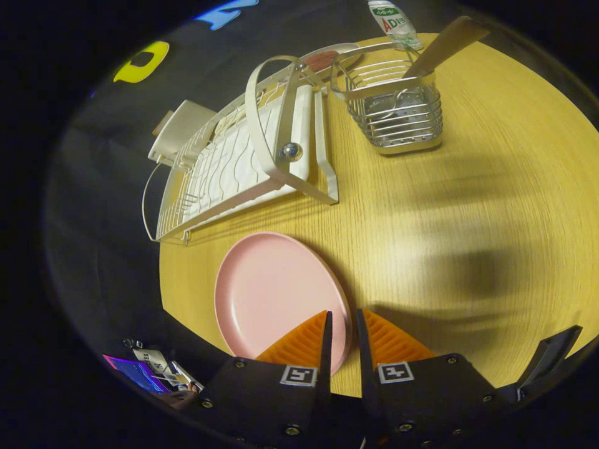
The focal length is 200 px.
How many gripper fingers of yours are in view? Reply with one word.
Two
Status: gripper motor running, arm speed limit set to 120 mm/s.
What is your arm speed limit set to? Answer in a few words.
120 mm/s
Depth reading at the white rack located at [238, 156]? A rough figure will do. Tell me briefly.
It's 337 millimetres away.
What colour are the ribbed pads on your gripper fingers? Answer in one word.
Orange
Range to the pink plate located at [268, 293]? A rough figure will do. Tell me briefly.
The pink plate located at [268, 293] sits about 226 millimetres away.
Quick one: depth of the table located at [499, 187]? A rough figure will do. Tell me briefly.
Roughly 106 millimetres.
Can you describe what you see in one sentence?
My gripper is over a pink plate on a wooden table, with a white dish rack and a wire utensil basket nearby.
